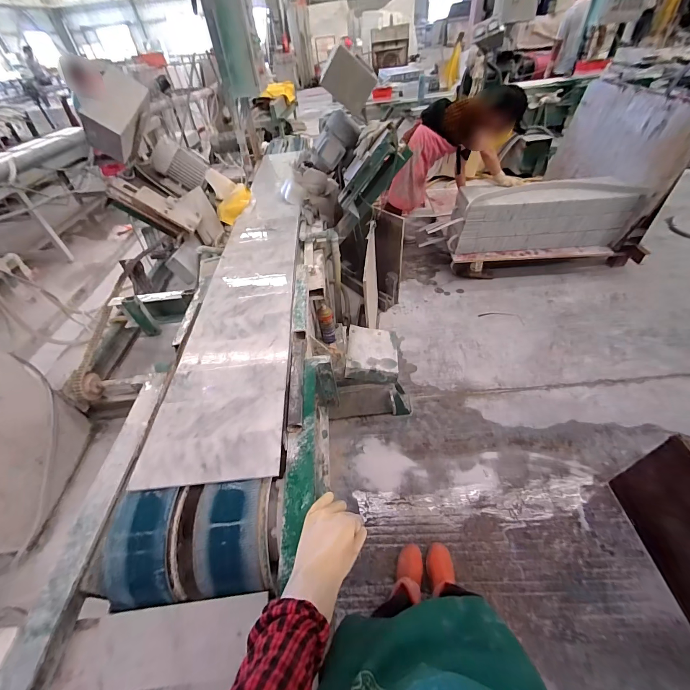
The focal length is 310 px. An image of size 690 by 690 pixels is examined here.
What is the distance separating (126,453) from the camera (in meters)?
0.713

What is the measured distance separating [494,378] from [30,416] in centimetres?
205.1

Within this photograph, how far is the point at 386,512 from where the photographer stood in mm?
1221

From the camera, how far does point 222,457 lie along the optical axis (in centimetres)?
64.0

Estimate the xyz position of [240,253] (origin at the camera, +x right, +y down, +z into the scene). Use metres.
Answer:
(-0.414, -0.361, 1.219)

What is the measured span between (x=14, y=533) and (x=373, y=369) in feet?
4.952

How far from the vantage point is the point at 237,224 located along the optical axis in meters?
1.450

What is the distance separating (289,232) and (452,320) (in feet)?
3.648

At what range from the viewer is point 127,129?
3.801 feet

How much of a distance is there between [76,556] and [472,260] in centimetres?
218.4

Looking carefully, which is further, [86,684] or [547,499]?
[547,499]

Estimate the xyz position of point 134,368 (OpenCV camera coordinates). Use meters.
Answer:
(-1.317, 0.146, 1.927)

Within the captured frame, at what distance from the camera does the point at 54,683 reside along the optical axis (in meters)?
0.502

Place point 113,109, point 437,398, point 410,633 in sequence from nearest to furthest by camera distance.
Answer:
point 410,633 < point 113,109 < point 437,398

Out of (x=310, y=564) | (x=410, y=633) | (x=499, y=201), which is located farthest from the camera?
(x=499, y=201)

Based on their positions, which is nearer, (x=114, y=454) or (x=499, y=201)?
(x=114, y=454)

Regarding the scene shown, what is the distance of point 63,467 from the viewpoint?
4.451 ft

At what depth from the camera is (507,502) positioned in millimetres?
1189

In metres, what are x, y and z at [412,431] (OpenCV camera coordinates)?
(0.315, 0.401, 1.434)

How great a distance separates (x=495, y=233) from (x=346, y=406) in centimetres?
147.5

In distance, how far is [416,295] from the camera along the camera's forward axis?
6.939 feet

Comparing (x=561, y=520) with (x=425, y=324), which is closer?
(x=561, y=520)

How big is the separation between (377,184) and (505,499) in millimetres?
1435
